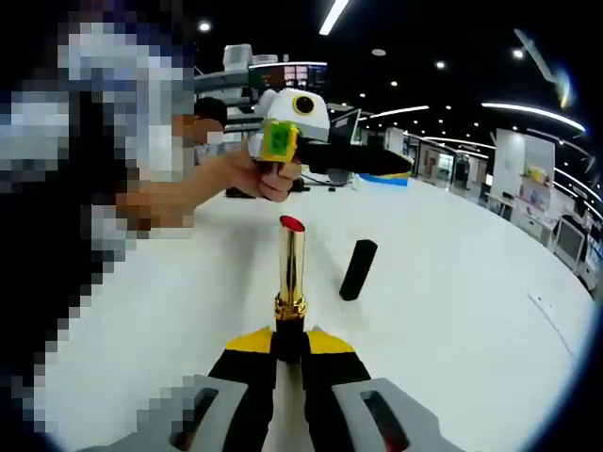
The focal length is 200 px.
less depth (the spot at pixel <180, 248> vs the spot at pixel <369, 353>) = spot at pixel <369, 353>
less depth (the spot at pixel <359, 263> vs the spot at pixel <406, 252>) = spot at pixel <359, 263>
less depth (the spot at pixel <427, 374> vs the spot at pixel <277, 68>) = spot at pixel <427, 374>
the spot at pixel <359, 263> to the spot at pixel <369, 353> dist (centimetres) = 7.0
the spot at pixel <277, 68> to the spot at pixel <427, 374> straight line (centimetres) = 185.8
the spot at pixel <260, 70> observed depth (centimetres) = 119.3
distance the spot at pixel <260, 70> to the spot at pixel <180, 248> (centimetres) = 169.5
